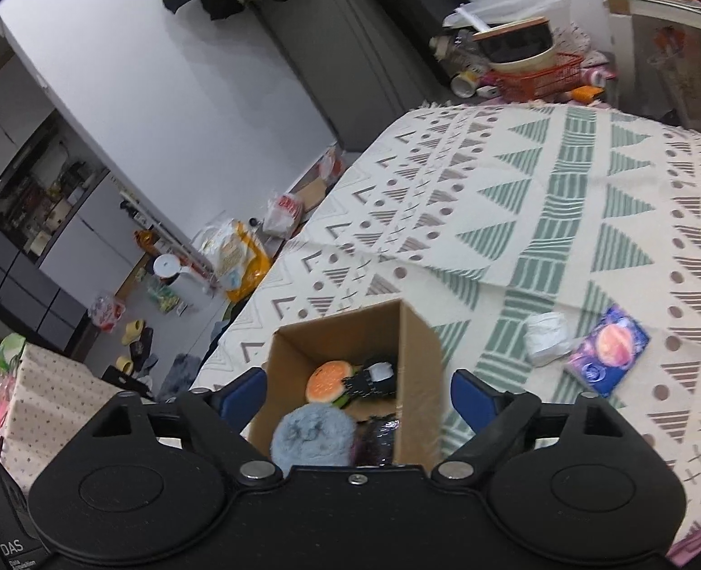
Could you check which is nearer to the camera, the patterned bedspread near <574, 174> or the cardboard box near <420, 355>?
cardboard box
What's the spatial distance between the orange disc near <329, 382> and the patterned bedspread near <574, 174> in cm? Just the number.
40.5
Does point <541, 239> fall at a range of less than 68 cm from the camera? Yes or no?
yes
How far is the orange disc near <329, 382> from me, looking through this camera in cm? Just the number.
34.0
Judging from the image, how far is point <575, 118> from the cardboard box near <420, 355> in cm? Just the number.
48.0
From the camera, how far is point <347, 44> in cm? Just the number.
110.6
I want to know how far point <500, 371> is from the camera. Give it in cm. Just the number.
28.4
